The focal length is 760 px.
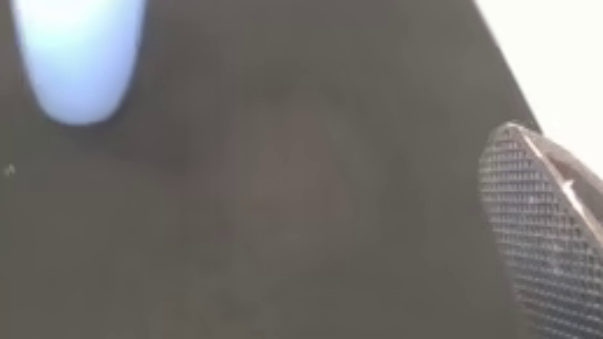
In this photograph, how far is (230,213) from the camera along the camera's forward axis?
425 mm

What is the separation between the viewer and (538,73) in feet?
1.922

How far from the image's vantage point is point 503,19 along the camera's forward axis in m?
0.634

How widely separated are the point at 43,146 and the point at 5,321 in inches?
4.90

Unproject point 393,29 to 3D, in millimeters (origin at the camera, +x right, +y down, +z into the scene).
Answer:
(65, -104, 588)

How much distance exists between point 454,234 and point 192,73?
196 mm

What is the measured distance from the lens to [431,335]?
39.4 cm

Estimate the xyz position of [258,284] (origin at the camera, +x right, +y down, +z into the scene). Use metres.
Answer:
(-0.023, 0.059, 0.394)

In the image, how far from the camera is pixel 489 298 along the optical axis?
41.9cm

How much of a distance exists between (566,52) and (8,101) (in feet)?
1.348

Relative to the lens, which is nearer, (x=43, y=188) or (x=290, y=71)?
(x=43, y=188)

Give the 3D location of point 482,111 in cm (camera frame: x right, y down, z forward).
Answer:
(11.6, -3.8, 53.3)

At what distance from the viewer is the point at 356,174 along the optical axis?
0.466m

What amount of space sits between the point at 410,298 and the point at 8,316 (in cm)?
20.4

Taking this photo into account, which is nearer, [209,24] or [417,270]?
[417,270]

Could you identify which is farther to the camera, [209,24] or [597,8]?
[597,8]

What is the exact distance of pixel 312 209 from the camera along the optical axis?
0.440 meters

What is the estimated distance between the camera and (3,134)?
0.434 meters

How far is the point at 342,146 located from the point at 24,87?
8.08 inches

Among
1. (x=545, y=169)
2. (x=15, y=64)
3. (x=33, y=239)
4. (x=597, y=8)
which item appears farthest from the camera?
(x=597, y=8)

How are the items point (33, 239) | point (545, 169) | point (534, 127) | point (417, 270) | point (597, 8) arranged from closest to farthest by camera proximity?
1. point (545, 169)
2. point (33, 239)
3. point (417, 270)
4. point (534, 127)
5. point (597, 8)

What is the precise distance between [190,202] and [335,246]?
8.3 cm

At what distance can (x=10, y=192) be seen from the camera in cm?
40.4
